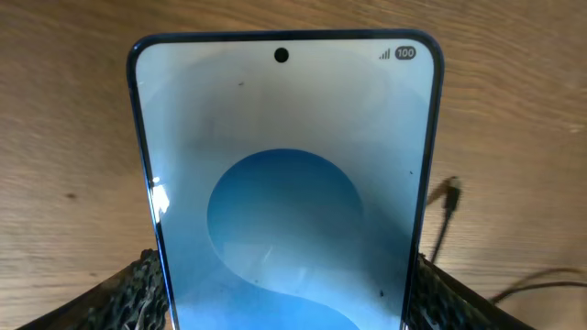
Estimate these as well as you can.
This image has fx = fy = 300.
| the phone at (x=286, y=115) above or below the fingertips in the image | above |
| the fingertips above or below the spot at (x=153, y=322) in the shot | above |
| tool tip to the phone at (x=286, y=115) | 5.2 cm |
